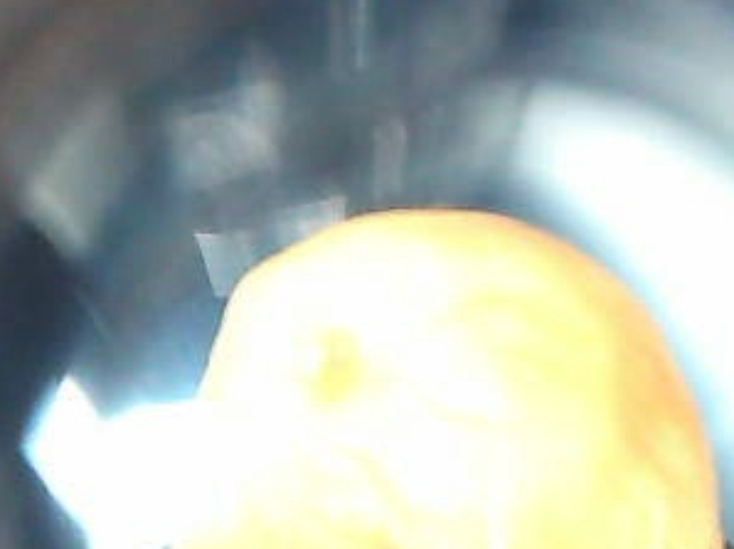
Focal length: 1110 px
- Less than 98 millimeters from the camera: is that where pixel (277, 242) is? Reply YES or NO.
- NO
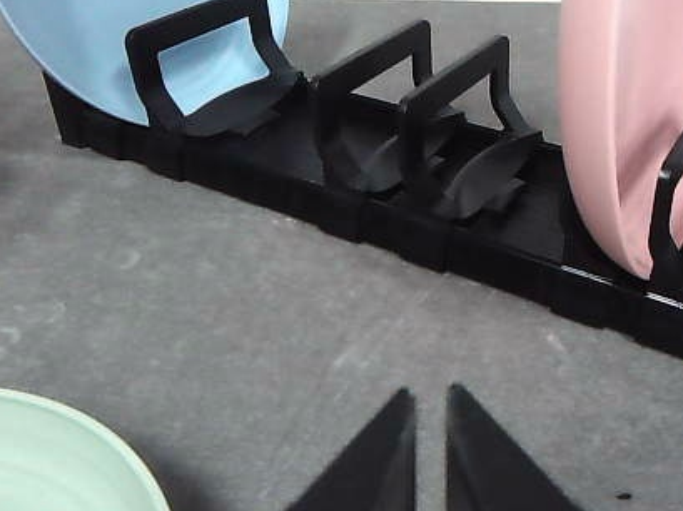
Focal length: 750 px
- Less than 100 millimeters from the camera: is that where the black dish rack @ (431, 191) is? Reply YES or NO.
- NO
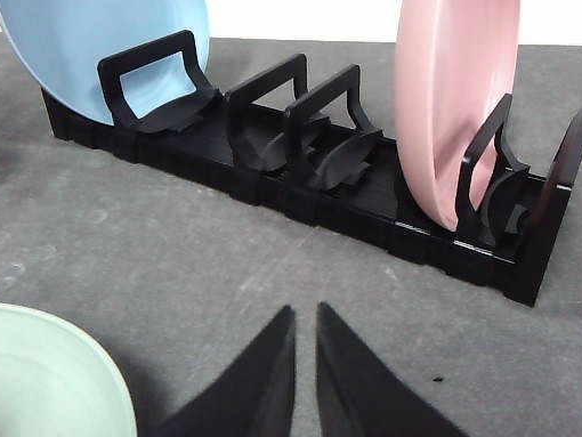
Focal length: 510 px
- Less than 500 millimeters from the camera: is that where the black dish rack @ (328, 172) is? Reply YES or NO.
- YES
